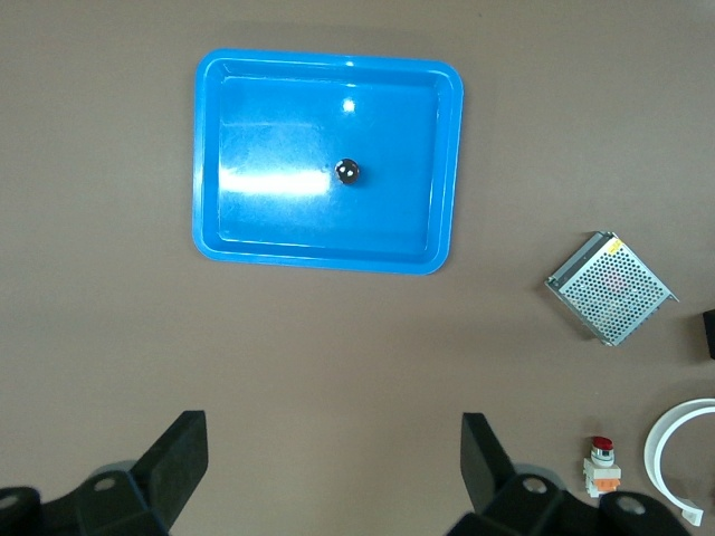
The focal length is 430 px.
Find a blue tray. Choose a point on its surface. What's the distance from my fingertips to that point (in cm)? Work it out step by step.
Where the fingertips would meet: at (333, 436), depth ≈ 16.4 cm
Blue tray: at (282, 116), depth ≈ 56.3 cm
Forward = object depth - fingertip depth = 56.3 - 16.4 = 39.9 cm
Right of the fingertips ≈ -9.3 cm
Down from the fingertips ≈ -26.6 cm
Distance = √(forward² + right² + down²) = √(39.9² + (-9.3)² + (-26.6)²) = 48.8 cm
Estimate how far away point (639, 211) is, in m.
0.57
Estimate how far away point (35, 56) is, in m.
0.56
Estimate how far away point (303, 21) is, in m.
0.55
